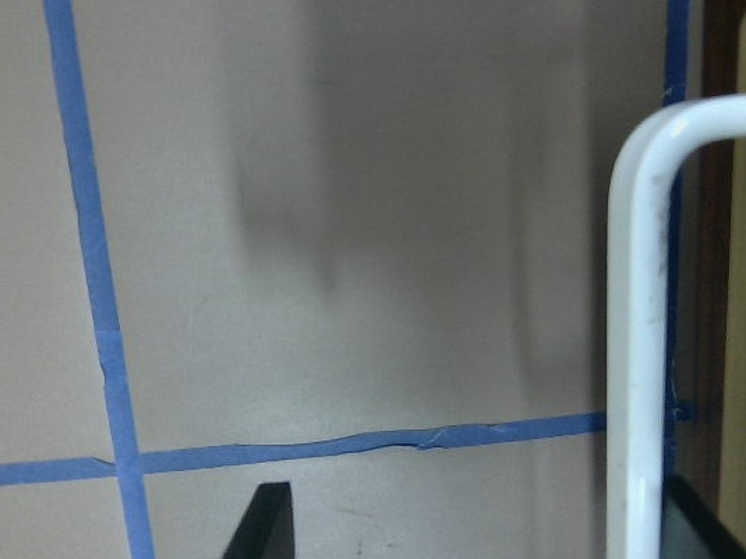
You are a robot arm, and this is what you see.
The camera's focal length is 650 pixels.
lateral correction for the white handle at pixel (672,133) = Right
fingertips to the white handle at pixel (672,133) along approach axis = 1.1 cm
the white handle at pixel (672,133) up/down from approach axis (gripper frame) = Up by 9.1 cm
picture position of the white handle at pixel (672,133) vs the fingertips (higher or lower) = Higher
